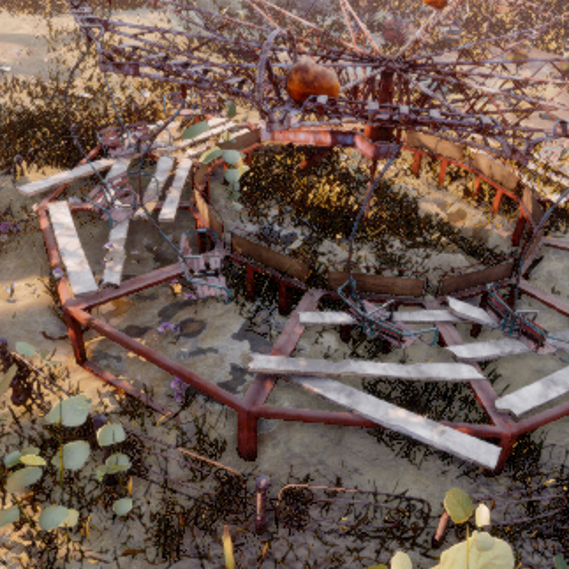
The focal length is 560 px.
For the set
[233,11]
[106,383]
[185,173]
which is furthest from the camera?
[233,11]

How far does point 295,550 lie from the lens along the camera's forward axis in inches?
240

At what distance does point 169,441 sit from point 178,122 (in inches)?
350

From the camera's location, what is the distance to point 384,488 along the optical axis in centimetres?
676

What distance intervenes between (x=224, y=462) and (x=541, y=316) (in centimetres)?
662

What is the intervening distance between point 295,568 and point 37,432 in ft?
12.1

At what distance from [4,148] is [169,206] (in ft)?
15.7

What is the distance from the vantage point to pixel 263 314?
938 centimetres

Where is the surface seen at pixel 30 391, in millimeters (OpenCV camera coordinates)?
(-3246, 1411, 7537)

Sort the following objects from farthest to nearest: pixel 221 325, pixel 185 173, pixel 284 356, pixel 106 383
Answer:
pixel 185 173 → pixel 221 325 → pixel 106 383 → pixel 284 356

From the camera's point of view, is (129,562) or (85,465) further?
(85,465)

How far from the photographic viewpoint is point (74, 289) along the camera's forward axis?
8344 millimetres

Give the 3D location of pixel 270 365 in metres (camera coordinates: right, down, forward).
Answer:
(-0.15, 1.01, 6.91)

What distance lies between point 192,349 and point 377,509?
12.4 ft

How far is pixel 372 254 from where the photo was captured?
11107 mm

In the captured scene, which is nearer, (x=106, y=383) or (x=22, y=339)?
(x=106, y=383)

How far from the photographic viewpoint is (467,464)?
7.15 meters

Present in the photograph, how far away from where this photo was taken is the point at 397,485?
650 centimetres

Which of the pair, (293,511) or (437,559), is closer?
(437,559)

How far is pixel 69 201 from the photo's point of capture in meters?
11.4

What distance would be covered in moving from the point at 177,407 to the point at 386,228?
612 centimetres

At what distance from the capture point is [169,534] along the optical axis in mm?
6240

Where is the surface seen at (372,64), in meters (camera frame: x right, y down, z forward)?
(1.52, -3.68, 9.57)
